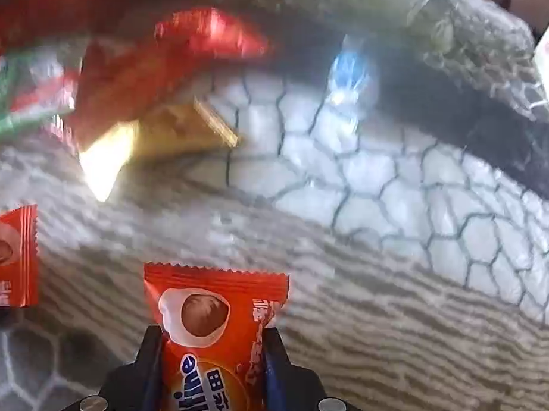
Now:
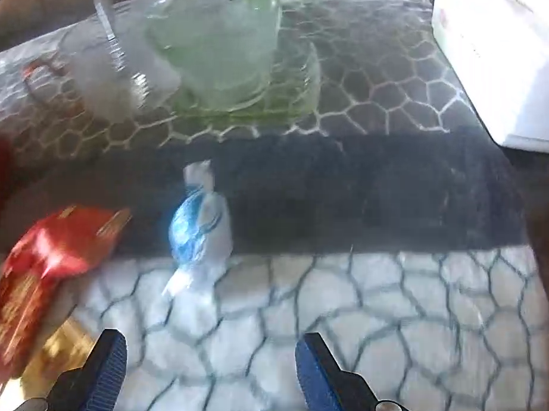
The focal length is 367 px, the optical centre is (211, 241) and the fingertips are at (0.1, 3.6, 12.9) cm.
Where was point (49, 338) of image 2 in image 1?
[176, 108]
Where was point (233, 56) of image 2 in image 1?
out of view
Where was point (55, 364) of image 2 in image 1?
[178, 131]
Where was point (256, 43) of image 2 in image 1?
out of view
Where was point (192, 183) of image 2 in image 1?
[348, 47]
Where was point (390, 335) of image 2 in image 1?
[487, 220]
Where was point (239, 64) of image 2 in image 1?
out of view
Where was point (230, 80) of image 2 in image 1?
out of view
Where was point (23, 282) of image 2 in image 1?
[155, 58]
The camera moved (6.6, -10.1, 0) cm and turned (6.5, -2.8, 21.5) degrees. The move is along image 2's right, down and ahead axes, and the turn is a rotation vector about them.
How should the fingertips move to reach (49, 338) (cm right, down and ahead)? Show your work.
In image 1: (176, 108)
Lens distortion: too large to triangulate
Depth ≈ 20.3 cm
Right of the camera ≈ -9.9 cm
Down from the camera ≈ 6.0 cm
From the fingertips = (right, down, depth) − fingertips = (-9.9, 6.0, 20.3) − (0.1, 3.6, 12.9) = (-10.0, 2.4, 7.4) cm
Between the fingers? no
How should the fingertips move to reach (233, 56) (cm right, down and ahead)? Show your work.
In image 1: out of view, so can't triangulate
Depth ≈ 21.5 cm
Right of the camera ≈ 1.4 cm
Down from the camera ≈ -11.9 cm
From the fingertips = (right, down, depth) − fingertips = (1.4, -11.9, 21.5) − (0.1, 3.6, 12.9) = (1.3, -15.5, 8.6) cm
Between the fingers? no
